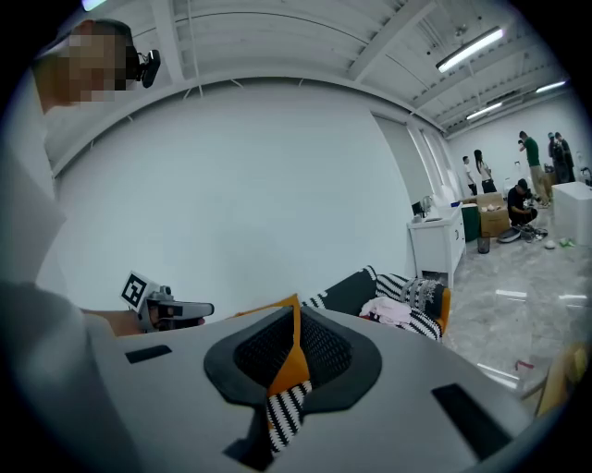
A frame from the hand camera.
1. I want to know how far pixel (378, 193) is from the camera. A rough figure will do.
About 128cm
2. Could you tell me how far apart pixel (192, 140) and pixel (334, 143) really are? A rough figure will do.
About 122cm
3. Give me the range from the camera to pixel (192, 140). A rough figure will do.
About 78cm
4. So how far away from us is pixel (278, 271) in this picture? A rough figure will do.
About 93cm
